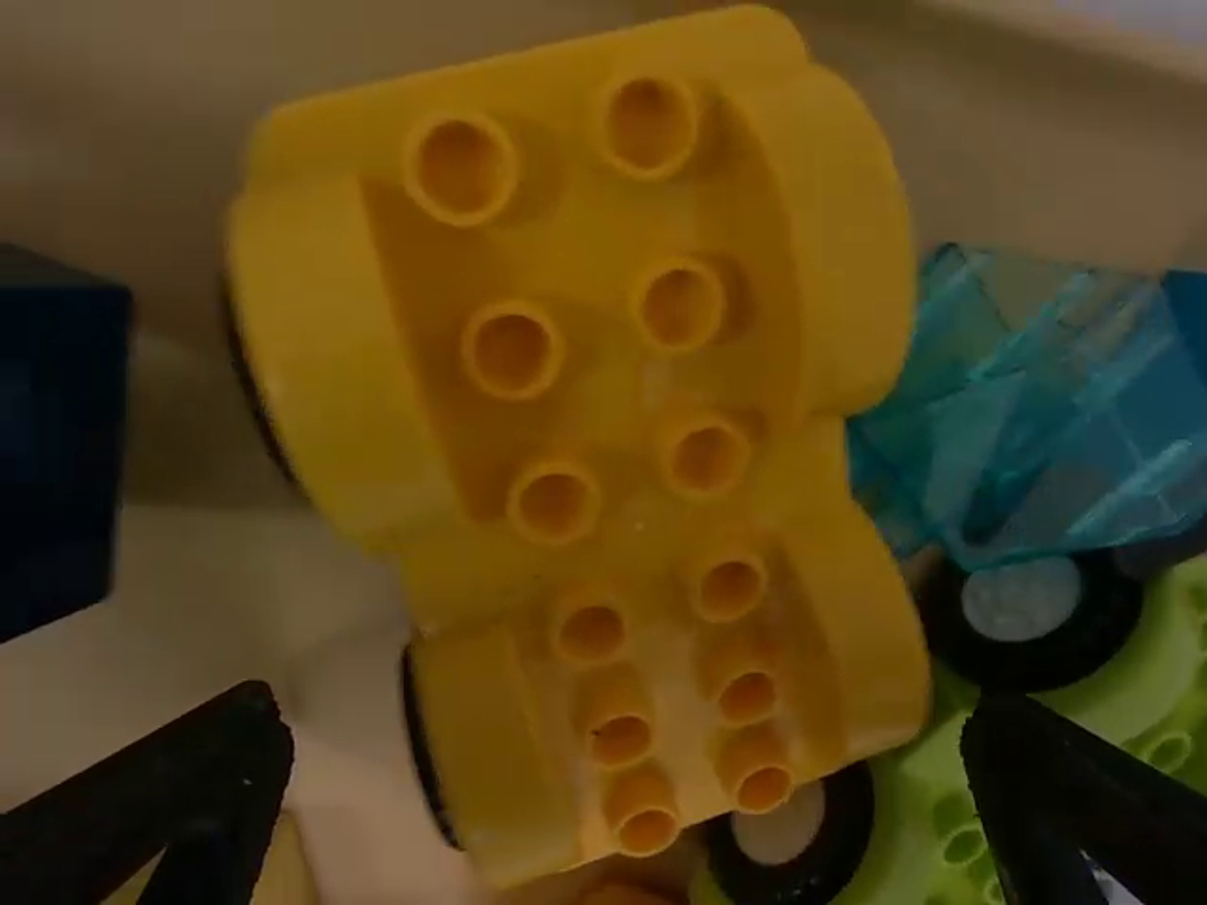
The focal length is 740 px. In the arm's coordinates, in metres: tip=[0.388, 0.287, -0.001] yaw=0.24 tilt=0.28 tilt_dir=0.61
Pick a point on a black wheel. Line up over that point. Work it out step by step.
Black wheel: at (798, 853)
Going straight down, the gripper lands at: (623, 726)
Error right in the picture ≈ 0.025 m
Error up in the picture ≈ -0.027 m
Picture right, in the arm's axes = (cos(yaw), sin(yaw)) = (cos(0.24), sin(0.24)) = (0.971, 0.238)
Picture up, in the arm's axes = (-sin(yaw), cos(yaw)) = (-0.238, 0.971)
Move = error right × picture right + error up × picture up = 0.025 × (0.971, 0.238) + (-0.027) × (-0.238, 0.971) = (0.031, -0.020) m
New position = tip + move = (0.388, 0.287) + (0.031, -0.020) = (0.419, 0.267) m
Distance to move = √(0.031² + (-0.020)²) = 0.037 m
Lined up already (within 0.02 m)? 0.037 ≥ 0.02, so no
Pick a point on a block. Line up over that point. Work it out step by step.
Block: at (572, 296)
Going straight down, the gripper lands at: (623, 726)
Error right in the picture ≈ -0.006 m
Error up in the picture ≈ 0.055 m
Picture right, in the arm's axes = (cos(yaw), sin(yaw)) = (cos(0.24), sin(0.24)) = (0.971, 0.238)
Picture up, in the arm's axes = (-sin(yaw), cos(yaw)) = (-0.238, 0.971)
Move = error right × picture right + error up × picture up = -0.006 × (0.971, 0.238) + 0.055 × (-0.238, 0.971) = (-0.019, 0.052) m
New position = tip + move = (0.388, 0.287) + (-0.019, 0.052) = (0.369, 0.339) m
Distance to move = √((-0.019)² + 0.052²) = 0.055 m
Lined up already (within 0.02 m)? 0.055 ≥ 0.02, so no
